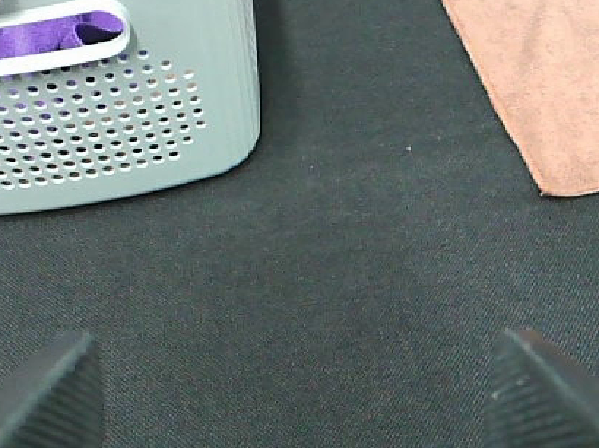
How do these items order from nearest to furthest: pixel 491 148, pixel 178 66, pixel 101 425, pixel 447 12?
pixel 101 425, pixel 178 66, pixel 491 148, pixel 447 12

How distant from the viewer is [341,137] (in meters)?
0.494

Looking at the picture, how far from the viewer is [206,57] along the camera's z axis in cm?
39.3

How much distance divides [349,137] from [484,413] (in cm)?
20.7

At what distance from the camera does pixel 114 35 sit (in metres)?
0.399

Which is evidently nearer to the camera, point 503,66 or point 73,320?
point 73,320

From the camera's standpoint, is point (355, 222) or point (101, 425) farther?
point (355, 222)

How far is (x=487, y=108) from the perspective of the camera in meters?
0.502

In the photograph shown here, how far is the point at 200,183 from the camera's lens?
47.6cm

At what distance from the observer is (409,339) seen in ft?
1.301

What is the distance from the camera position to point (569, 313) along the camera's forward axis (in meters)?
0.401

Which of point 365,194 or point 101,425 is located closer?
point 101,425

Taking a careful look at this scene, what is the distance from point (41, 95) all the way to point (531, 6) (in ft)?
1.263

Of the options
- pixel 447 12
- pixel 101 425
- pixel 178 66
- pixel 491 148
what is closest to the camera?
pixel 101 425

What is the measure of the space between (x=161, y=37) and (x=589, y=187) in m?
0.276

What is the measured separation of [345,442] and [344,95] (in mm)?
255

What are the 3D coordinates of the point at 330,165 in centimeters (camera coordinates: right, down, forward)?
(2.1, -3.9, 47.8)

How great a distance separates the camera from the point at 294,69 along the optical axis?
1.773 feet

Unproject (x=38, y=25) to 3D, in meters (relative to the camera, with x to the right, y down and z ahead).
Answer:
(-0.143, -0.109, 0.392)

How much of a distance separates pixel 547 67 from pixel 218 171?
9.92 inches

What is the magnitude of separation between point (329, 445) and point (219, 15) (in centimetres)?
22.9

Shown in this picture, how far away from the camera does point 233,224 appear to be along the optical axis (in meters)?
0.453

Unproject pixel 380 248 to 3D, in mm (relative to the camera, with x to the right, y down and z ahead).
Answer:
(49, 15, 434)
